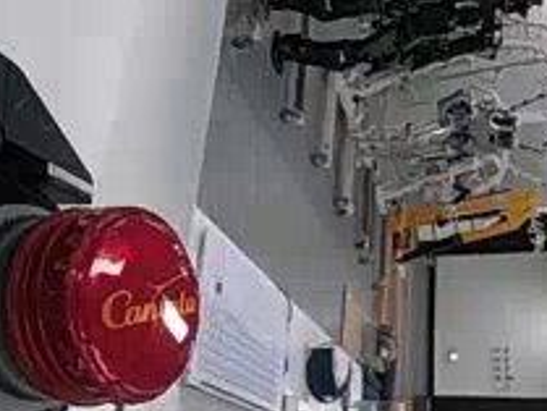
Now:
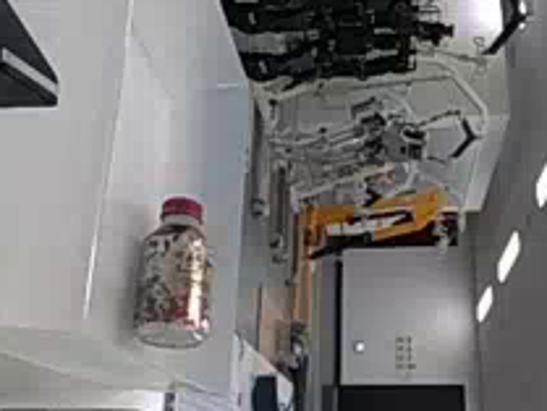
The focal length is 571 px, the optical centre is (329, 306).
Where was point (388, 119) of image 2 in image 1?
[475, 107]
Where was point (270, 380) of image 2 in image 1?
[326, 352]
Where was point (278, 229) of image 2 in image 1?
[364, 229]
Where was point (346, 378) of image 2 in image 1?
[439, 388]
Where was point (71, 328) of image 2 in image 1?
out of view
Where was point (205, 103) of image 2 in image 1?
out of view
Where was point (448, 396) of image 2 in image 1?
out of view
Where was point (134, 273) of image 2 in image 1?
hidden
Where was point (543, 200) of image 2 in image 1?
out of view
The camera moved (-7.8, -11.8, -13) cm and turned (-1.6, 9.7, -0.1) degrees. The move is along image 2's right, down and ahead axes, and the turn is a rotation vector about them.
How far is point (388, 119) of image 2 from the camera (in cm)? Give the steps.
Same point in image 1: (475, 107)
Lens distortion: small
With the camera's turn undone = (475, 107) rotated by (1.6, -9.7, 0.1) degrees = (377, 95)
Parallax in y = 95 - 119 = -24 px
Pixels from centre = 95 - 306 = -211 px
Depth = (focal length · move down - pixels from centre · move ahead) / parallax = (571 · (-11.8) - (-211) · (-13)) / (-24) = (-6737.8 - 2743) / (-24) = -9480.8 / (-24) = 395.0 cm
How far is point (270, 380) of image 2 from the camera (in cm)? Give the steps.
Same point in image 1: (326, 352)
Lens distortion: small
With the camera's turn undone = (326, 352) rotated by (1.6, -9.7, 0.1) degrees = (228, 336)
Parallax in y = 336 - 380 = -44 px
Pixels from centre = 336 - 306 = 30 px
Depth = (focal length · move down - pixels from centre · move ahead) / parallax = (571 · (-11.8) - 30 · (-13)) / (-44) = (-6737.8 - (-390)) / (-44) = -6347.8 / (-44) = 144.3 cm
